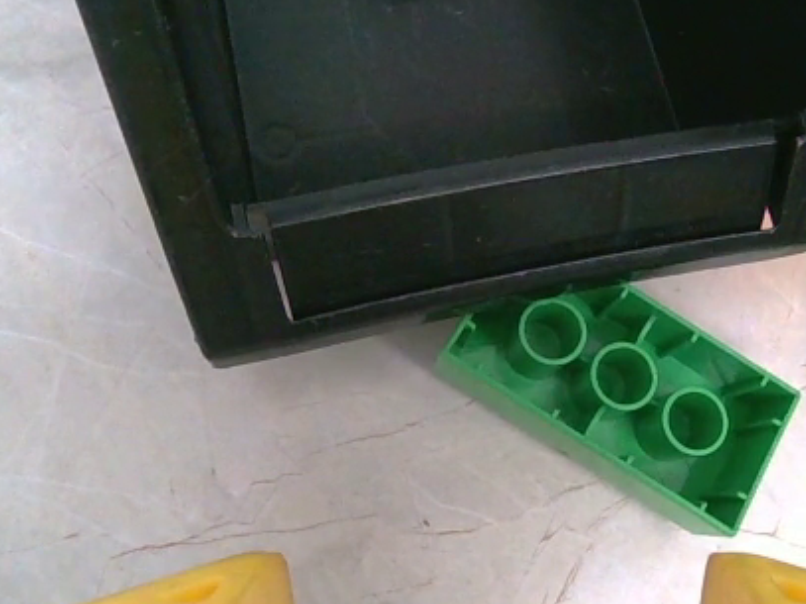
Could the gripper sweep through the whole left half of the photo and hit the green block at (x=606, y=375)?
No
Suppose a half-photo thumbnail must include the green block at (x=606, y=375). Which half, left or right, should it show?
Right
